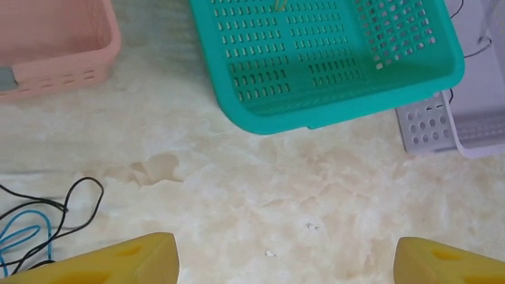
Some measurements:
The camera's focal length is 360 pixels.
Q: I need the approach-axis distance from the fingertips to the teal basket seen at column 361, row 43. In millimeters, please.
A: 363 millimeters or so.
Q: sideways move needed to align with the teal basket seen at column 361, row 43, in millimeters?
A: Estimate: 90 millimeters to the right.
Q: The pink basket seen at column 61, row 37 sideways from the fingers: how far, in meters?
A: Maybe 0.191 meters to the left.
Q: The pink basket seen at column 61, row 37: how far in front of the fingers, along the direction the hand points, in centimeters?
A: 22.9 centimeters more.
